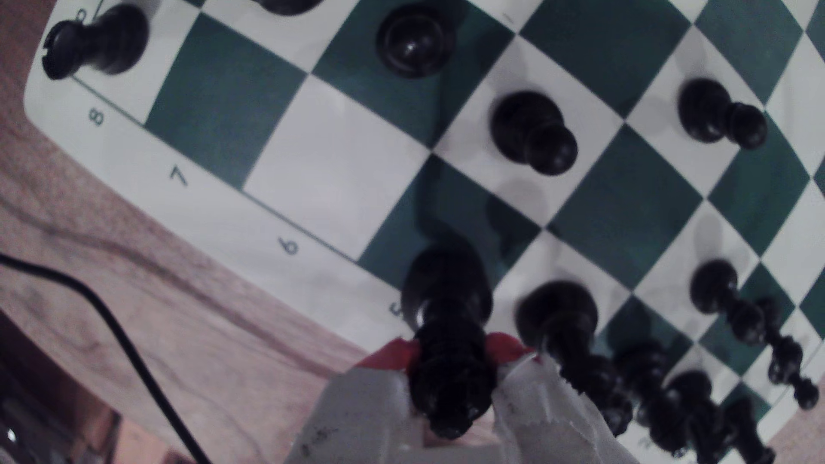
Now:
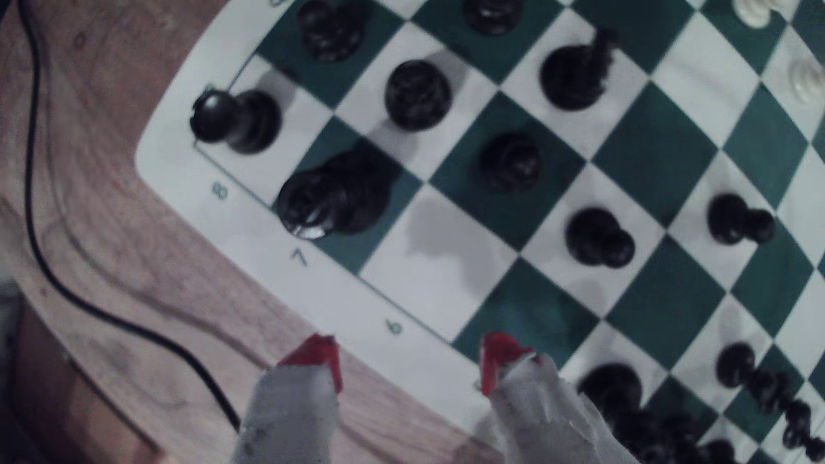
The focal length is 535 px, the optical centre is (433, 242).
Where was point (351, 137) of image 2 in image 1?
[221, 32]
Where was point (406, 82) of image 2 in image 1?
out of view
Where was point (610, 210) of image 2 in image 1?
[549, 93]
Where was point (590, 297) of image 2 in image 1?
[527, 202]
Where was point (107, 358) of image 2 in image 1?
[28, 309]
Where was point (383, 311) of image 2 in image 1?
[274, 228]
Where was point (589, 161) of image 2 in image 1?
[518, 34]
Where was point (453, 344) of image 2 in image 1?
[359, 263]
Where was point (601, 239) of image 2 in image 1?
[533, 136]
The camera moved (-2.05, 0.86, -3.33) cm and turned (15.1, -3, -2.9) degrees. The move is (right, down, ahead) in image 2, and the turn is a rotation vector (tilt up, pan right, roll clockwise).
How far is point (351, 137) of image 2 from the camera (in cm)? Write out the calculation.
Match in image 1: (221, 32)
Lens distortion: too large to triangulate
Depth by eye ≈ 16.4 cm
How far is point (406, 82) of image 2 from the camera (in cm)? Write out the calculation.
Match in image 1: out of view, so can't triangulate
Depth by eye ≈ 12.9 cm
